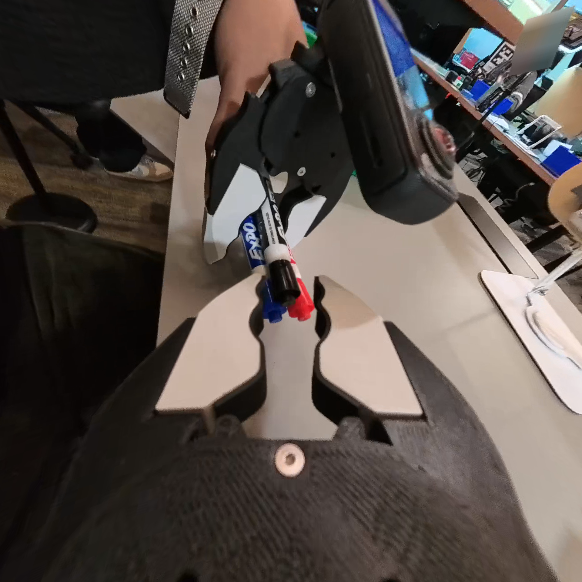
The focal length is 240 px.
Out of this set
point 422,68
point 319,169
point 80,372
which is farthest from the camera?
point 422,68

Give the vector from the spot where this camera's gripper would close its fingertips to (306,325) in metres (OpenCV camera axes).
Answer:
(0.015, 0.039, 0.083)

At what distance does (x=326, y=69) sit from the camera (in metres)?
0.120

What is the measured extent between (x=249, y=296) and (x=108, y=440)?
66mm

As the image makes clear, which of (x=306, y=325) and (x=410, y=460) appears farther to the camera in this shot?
(x=306, y=325)

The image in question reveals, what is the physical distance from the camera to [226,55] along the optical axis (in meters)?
0.144

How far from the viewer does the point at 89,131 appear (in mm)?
1025

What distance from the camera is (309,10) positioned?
58.1cm

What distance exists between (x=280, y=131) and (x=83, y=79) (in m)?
0.165

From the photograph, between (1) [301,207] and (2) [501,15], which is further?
(2) [501,15]

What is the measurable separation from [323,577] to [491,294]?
0.476 metres

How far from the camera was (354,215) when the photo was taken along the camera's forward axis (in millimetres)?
364

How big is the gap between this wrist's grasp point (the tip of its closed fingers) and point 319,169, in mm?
78

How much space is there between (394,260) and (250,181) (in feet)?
0.836

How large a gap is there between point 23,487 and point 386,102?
11.51 inches

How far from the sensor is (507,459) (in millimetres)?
235

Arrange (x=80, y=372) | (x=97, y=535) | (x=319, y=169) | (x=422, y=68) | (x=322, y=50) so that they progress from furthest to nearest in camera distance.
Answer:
1. (x=422, y=68)
2. (x=80, y=372)
3. (x=319, y=169)
4. (x=322, y=50)
5. (x=97, y=535)

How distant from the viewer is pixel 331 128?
0.144 meters

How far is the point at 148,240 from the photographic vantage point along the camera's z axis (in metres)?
0.999

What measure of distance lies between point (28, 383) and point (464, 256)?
57.4cm

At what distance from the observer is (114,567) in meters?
0.038

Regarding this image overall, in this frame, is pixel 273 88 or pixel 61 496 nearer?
pixel 61 496

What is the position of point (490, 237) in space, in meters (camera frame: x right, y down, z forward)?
(0.431, -0.116, 0.527)

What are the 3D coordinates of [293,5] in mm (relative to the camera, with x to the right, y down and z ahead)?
(2, -169, 145)

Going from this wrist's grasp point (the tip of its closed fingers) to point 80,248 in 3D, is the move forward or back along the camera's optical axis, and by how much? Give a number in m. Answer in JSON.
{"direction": "forward", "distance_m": 0.110}

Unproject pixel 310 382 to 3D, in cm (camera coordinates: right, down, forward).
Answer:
(1.6, 7.5, 20.0)

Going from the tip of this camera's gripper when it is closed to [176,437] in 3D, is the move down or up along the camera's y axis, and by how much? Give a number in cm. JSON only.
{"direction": "down", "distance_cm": 4.1}
